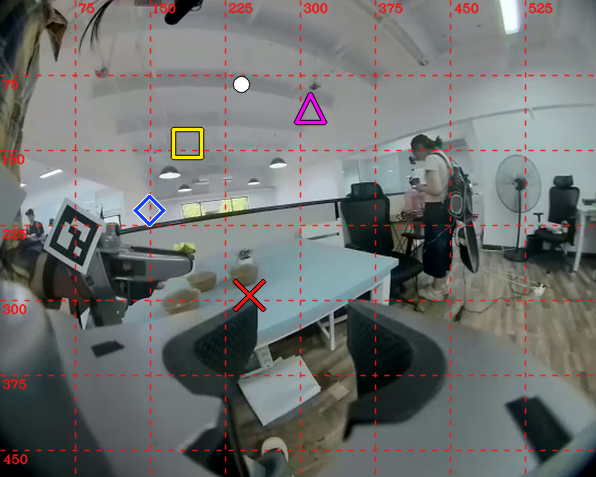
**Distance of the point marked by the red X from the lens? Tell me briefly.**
Maybe 51 centimetres.

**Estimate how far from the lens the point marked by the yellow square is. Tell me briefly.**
385 centimetres or so.

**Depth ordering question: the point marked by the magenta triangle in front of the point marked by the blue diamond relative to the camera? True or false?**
true

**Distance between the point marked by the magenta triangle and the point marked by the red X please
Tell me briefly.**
Approximately 501 centimetres.

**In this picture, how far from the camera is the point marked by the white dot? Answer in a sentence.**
Its depth is about 247 centimetres.

